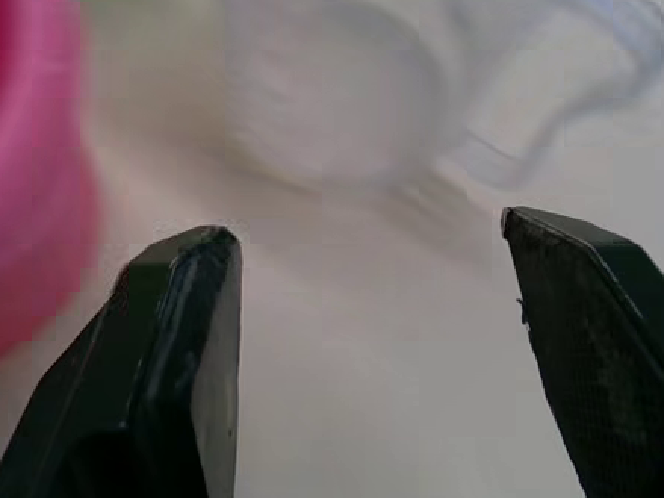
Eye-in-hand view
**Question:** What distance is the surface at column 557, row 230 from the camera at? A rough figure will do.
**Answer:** about 8 centimetres

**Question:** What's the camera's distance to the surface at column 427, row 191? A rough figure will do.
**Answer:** about 19 centimetres

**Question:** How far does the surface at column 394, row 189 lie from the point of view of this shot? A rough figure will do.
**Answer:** about 19 centimetres

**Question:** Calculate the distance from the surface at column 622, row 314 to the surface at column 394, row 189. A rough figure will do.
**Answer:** about 13 centimetres

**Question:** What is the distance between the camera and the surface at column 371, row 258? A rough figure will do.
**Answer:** about 18 centimetres

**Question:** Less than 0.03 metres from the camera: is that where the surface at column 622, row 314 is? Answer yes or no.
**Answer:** no

